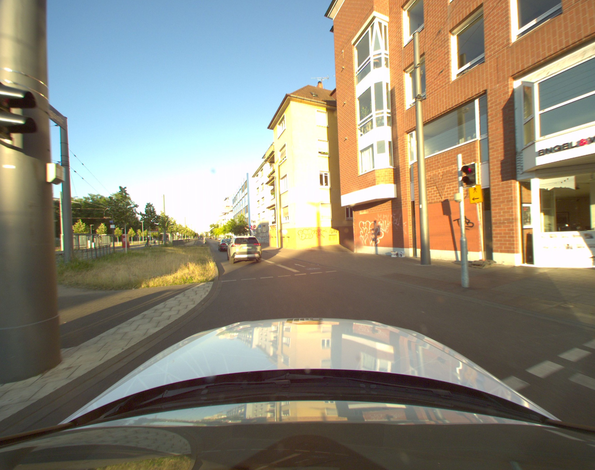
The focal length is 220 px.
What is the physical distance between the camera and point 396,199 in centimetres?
1245

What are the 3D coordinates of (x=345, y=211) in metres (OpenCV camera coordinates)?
(4.85, -2.37, 24.45)

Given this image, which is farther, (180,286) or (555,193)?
(555,193)

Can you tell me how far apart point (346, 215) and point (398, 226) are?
650 inches

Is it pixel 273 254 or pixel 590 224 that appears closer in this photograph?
pixel 590 224

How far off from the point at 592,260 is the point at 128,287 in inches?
580

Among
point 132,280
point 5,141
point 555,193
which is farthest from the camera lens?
point 555,193

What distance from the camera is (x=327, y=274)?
28.2ft

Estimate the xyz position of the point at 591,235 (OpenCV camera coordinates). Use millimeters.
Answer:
(9258, 63, 7118)

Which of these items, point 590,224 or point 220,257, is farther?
point 220,257

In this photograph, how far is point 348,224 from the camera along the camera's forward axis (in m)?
24.6

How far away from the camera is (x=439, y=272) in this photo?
756cm

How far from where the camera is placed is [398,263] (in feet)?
32.4

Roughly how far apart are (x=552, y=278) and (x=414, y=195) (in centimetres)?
647

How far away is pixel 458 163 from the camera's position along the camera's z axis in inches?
235

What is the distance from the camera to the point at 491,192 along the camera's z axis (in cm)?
833

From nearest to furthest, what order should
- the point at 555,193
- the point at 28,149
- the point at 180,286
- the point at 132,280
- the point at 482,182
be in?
the point at 28,149 → the point at 180,286 → the point at 132,280 → the point at 482,182 → the point at 555,193

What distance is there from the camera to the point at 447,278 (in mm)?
6715

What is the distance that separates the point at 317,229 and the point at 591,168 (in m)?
17.8

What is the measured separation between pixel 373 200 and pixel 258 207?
123 ft

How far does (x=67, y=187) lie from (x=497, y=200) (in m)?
20.5

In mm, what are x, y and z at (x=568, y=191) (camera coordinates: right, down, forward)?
(14433, -2231, 12040)

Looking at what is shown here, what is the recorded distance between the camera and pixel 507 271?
6941 mm
